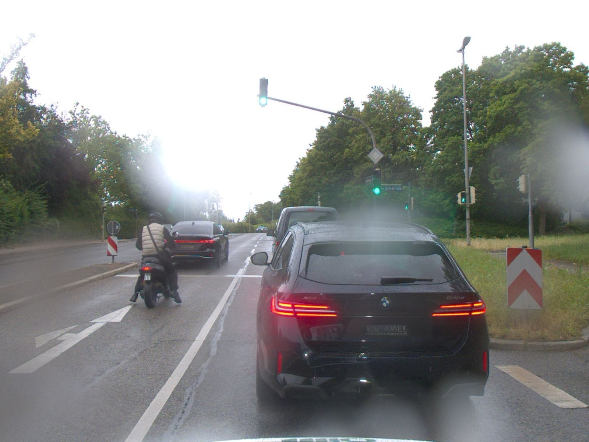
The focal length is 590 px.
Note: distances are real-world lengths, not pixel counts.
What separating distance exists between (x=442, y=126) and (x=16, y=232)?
3623 cm

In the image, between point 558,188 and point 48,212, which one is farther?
point 48,212

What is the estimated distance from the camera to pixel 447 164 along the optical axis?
48.0 m

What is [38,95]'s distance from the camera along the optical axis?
38035 millimetres

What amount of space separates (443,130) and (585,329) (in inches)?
1773

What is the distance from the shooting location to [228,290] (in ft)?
42.6

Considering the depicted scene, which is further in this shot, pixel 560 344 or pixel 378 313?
pixel 560 344

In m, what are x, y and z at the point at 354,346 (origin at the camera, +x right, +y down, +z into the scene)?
(0.42, 0.84, 4.21)

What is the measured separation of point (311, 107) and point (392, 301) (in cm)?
1608

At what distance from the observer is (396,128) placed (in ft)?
200

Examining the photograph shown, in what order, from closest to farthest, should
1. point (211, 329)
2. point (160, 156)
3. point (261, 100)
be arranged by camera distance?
point (211, 329), point (261, 100), point (160, 156)

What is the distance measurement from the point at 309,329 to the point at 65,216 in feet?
132

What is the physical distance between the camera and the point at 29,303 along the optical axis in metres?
10.7

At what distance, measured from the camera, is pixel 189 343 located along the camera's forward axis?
24.5 ft

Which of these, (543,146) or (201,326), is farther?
(543,146)

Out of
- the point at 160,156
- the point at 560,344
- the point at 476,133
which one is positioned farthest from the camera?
the point at 160,156

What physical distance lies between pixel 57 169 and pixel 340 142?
113ft

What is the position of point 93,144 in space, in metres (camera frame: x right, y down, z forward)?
(-23.09, -8.40, 68.40)

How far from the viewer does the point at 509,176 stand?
1730 inches

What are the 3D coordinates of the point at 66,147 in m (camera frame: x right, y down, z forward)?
(-15.98, -4.90, 41.65)

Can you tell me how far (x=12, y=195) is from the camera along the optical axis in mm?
32274

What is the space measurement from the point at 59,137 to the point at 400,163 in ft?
107

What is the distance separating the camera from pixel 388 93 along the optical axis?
206 ft
